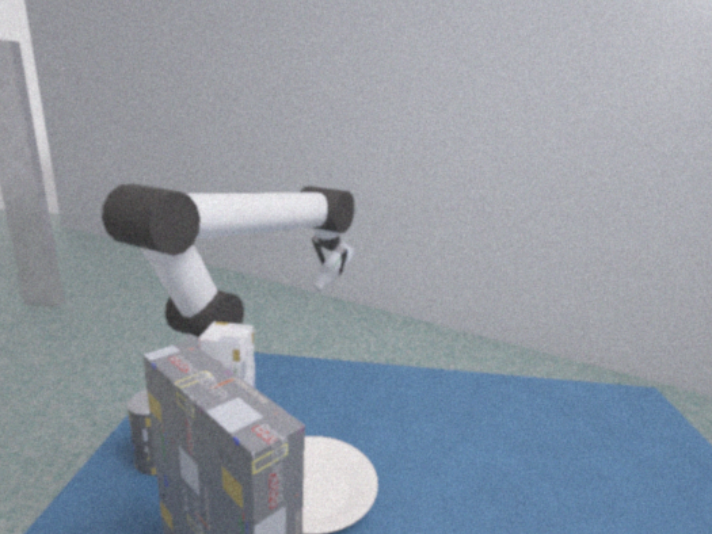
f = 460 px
Point x=172, y=494 — depth? Round it. Reply in plain English.
Answer: It's 20 inches away.
More than 30 inches between the camera and the bottle at x=331, y=269?
Answer: yes
What's nearer the camera in this picture, point x=347, y=423 or the box at x=225, y=483? Reply in plain English.
Answer: It's the box at x=225, y=483.
Would you say point x=459, y=499 or point x=491, y=404 is farther from the camera? Reply in plain English.
Answer: Point x=491, y=404 is the farther one.
What's the depth to point x=638, y=363? Round it. Reply in plain English.
Answer: Roughly 99 inches.
What's the distance between the box at x=225, y=483 and point x=143, y=347? Round it. Reply in plain English.
Answer: They're about 92 inches apart.
Does the camera see point x=274, y=483 at a greater distance than point x=143, y=347?
Answer: no
How long would a straight line from the bottle at x=331, y=269 to point x=459, y=499 be? Round it. Reply in plain English.
Answer: Somewhere around 30 inches.
